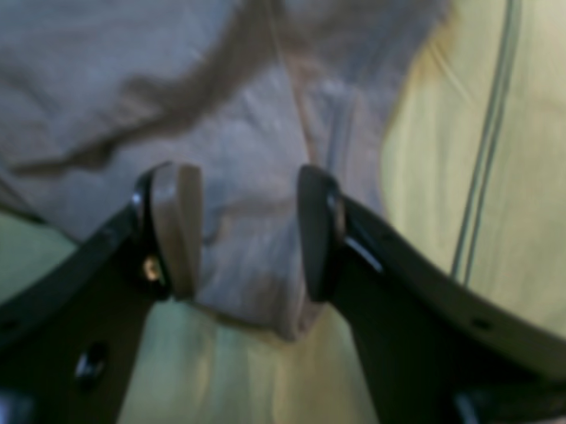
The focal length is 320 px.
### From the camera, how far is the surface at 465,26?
Around 0.206 metres.

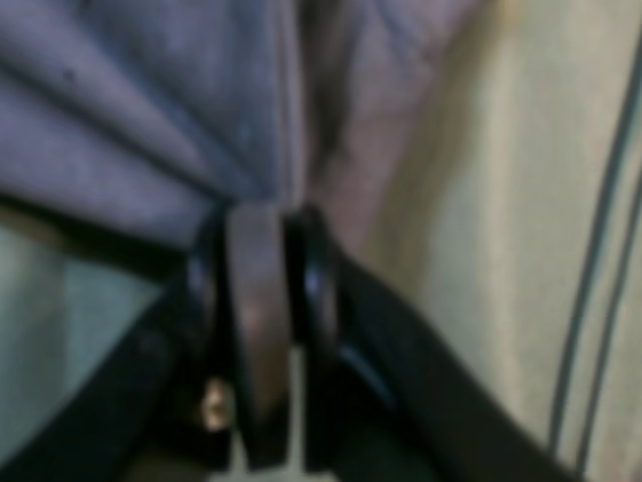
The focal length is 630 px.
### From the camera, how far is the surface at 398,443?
Around 0.073 metres.

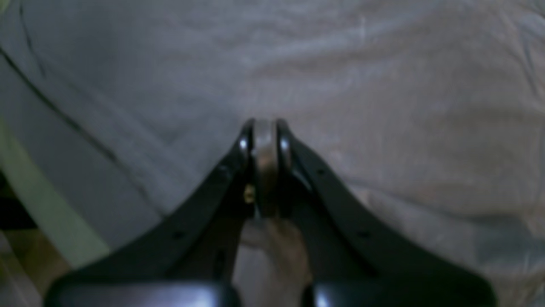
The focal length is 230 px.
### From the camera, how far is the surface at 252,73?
Around 0.183 metres.

